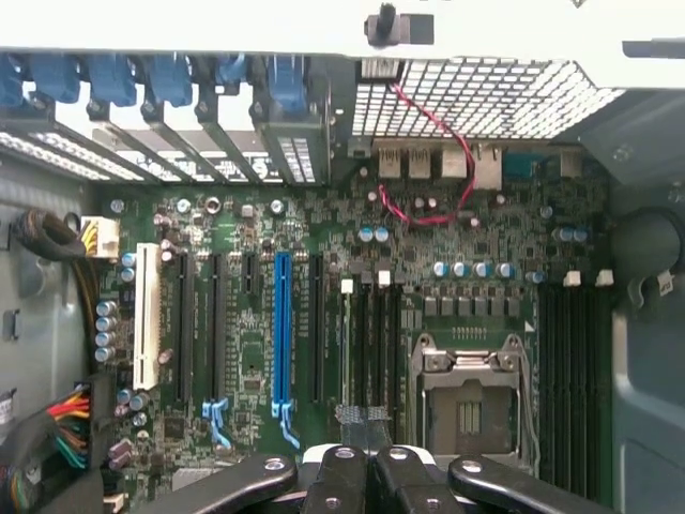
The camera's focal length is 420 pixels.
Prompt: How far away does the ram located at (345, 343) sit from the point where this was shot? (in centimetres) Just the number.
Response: 25.2

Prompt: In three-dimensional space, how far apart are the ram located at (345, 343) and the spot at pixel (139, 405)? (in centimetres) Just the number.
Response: 12.8

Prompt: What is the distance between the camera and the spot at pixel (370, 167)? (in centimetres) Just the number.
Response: 26.4

